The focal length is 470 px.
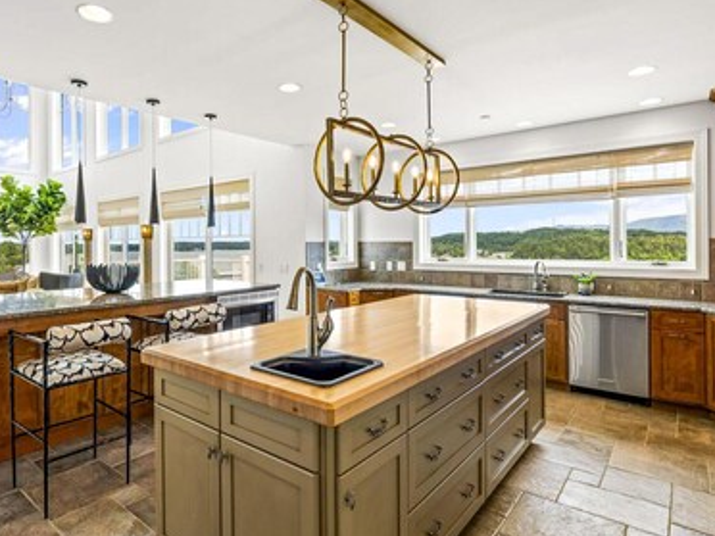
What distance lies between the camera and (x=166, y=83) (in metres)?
3.24

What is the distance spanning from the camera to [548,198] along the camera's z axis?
207 inches

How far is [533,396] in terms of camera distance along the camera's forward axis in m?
3.29

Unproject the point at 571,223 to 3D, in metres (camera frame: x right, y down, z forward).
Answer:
(2.12, -0.47, 5.20)

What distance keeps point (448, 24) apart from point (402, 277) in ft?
12.7

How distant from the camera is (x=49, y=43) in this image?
243 cm

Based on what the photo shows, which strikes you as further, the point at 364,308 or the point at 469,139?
the point at 469,139

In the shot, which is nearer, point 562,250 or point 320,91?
point 320,91

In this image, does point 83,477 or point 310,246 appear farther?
point 310,246

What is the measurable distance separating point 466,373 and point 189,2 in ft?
7.15

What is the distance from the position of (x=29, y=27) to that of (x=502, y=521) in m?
3.49

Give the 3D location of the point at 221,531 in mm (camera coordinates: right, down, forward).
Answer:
(-493, 927, 1663)

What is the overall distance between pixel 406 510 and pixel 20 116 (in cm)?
1175

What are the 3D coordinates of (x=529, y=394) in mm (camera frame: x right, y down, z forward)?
(1040, 787, 3213)

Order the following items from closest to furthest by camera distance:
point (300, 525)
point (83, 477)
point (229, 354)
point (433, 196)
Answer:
point (300, 525) → point (229, 354) → point (83, 477) → point (433, 196)

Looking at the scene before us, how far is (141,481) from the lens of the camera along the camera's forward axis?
8.41 ft

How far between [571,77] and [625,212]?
187cm

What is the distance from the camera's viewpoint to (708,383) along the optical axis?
410cm

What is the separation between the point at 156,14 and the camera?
223 centimetres

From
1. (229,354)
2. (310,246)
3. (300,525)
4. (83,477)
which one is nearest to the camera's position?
(300,525)

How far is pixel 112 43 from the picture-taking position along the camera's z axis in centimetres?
251

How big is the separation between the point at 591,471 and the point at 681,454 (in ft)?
2.44

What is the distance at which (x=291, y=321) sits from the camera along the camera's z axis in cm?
264
